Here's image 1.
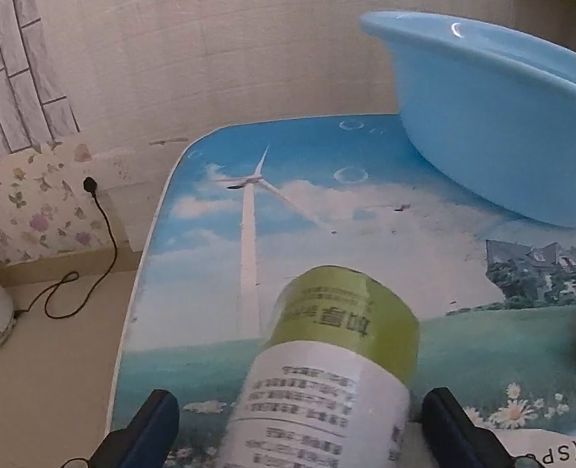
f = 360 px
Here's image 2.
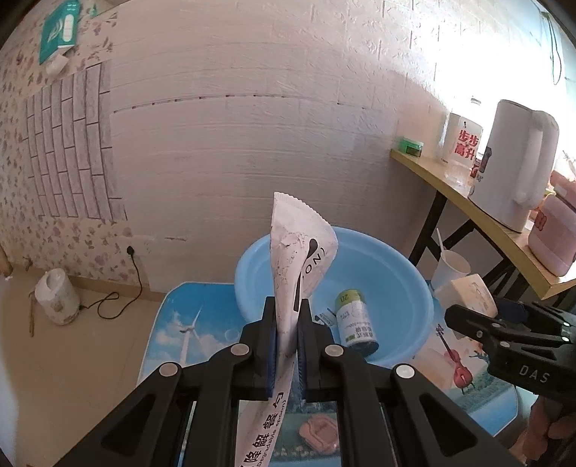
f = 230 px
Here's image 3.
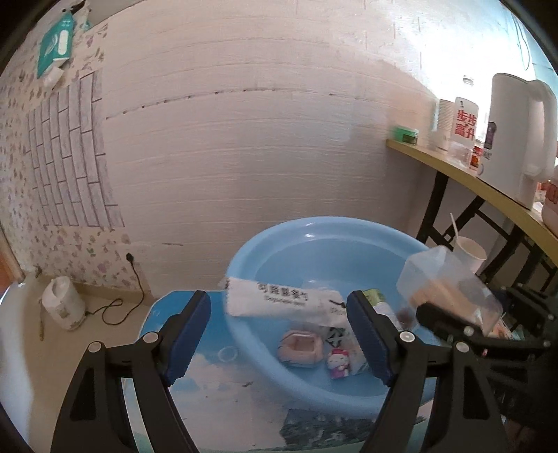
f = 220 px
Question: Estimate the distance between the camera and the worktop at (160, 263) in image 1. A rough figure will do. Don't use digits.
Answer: eighteen centimetres

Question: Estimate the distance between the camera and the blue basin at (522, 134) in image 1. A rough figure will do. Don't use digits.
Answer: fourteen centimetres

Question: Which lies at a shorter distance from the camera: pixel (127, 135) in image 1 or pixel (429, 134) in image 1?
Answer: pixel (429, 134) in image 1

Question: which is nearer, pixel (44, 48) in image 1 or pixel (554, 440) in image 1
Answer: pixel (554, 440) in image 1

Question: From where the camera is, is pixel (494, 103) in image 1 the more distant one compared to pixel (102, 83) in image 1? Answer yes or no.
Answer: no

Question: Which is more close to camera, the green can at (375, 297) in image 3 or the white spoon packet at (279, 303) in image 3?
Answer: the white spoon packet

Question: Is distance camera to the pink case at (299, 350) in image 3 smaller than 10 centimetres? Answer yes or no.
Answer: no

